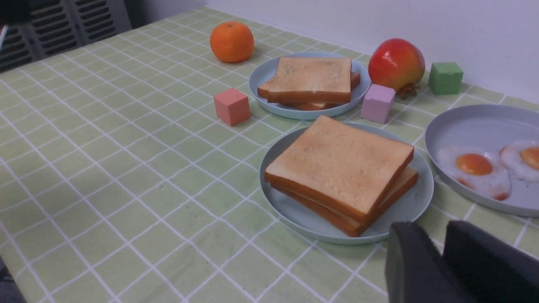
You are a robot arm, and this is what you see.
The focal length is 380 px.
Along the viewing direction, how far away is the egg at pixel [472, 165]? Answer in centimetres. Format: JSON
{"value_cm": 42.7}
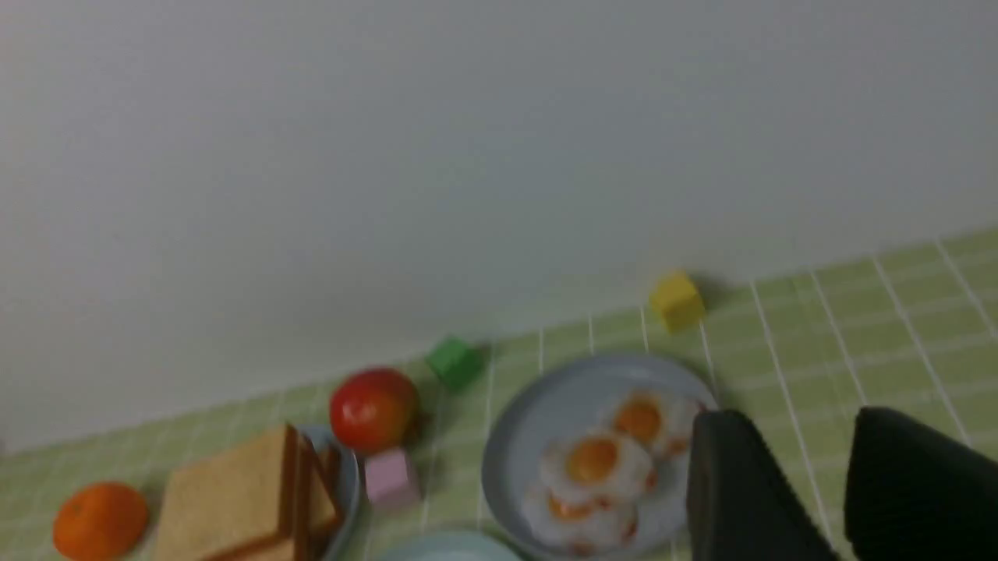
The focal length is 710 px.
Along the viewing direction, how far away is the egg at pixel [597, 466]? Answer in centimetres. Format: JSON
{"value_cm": 45.2}
